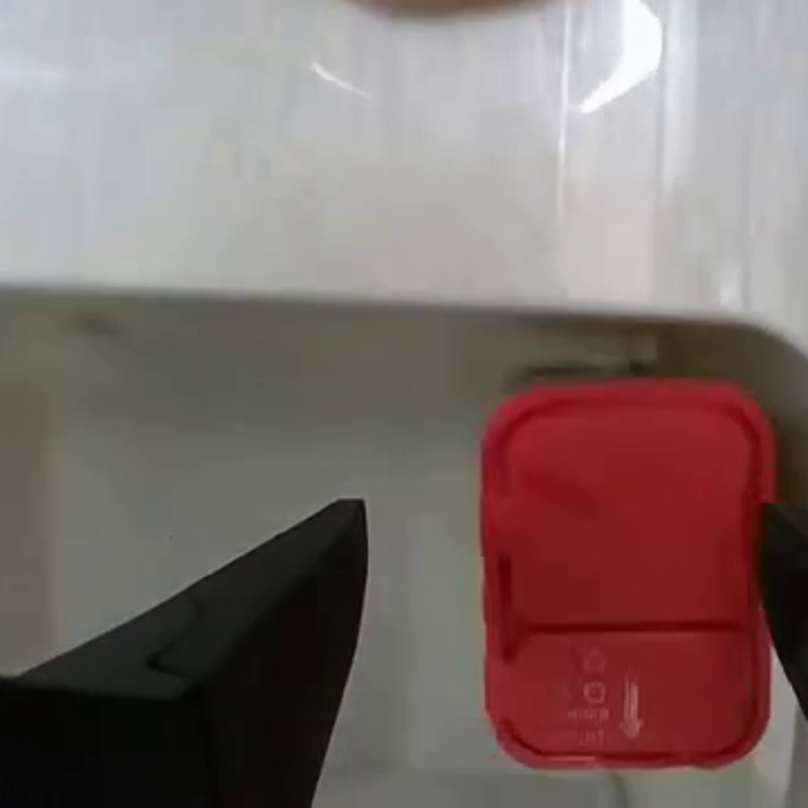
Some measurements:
the red boxy spice at <627, 571> from gripper fingertips:
1 cm
